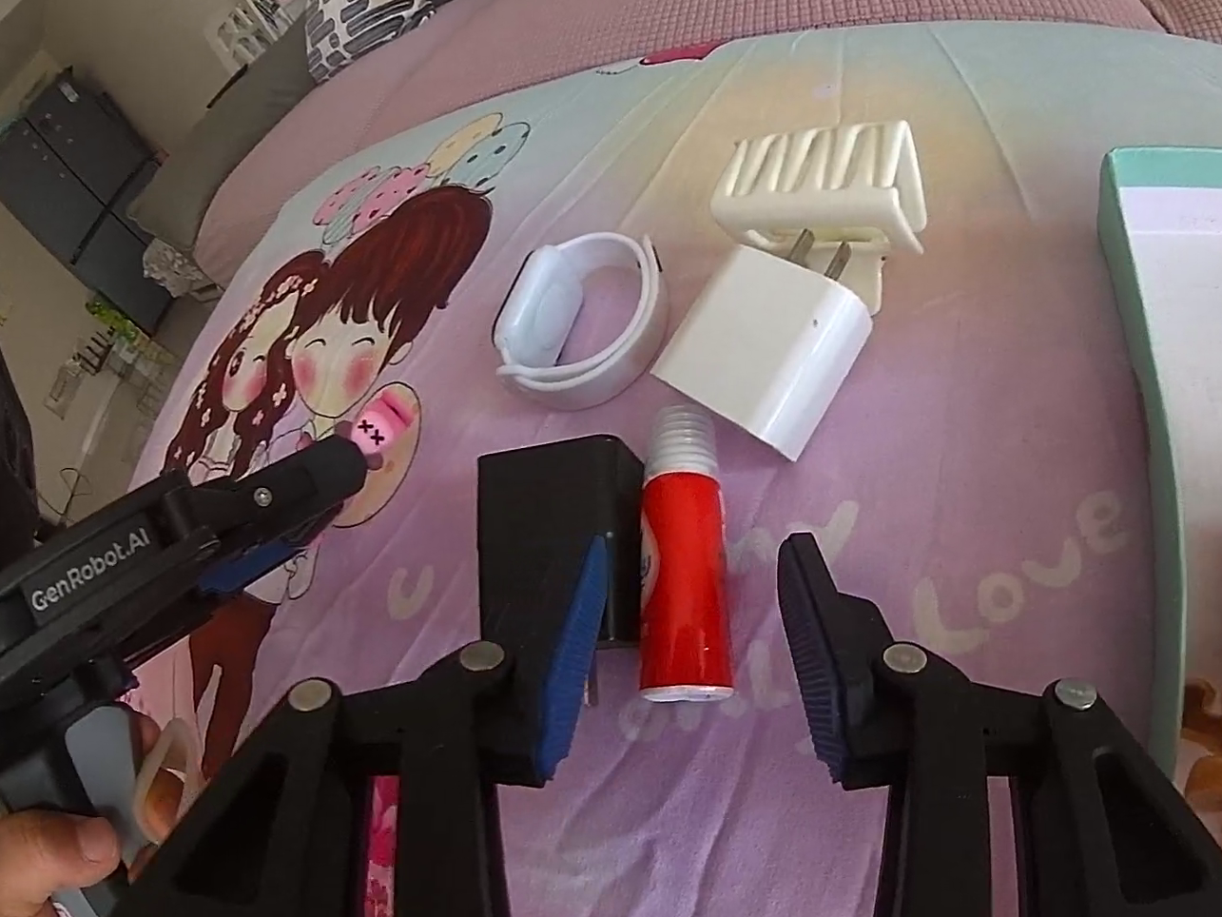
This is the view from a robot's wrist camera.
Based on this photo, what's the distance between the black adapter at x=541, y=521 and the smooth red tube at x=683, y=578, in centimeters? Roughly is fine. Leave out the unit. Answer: 4
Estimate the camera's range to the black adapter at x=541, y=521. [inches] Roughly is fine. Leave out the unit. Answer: 5
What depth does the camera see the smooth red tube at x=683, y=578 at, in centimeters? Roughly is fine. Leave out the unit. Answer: 12
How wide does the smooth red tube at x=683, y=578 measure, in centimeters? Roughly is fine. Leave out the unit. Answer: 2
